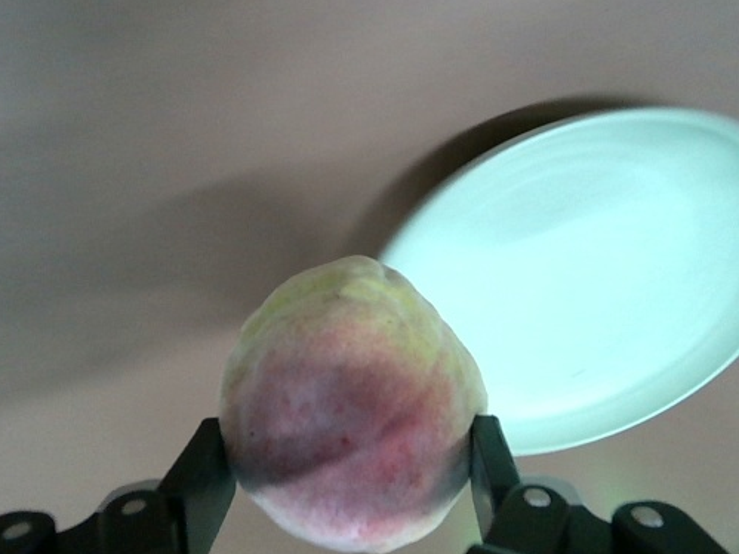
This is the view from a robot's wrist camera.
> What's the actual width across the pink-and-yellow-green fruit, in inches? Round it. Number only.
3
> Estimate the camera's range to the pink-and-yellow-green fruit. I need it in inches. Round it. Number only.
5
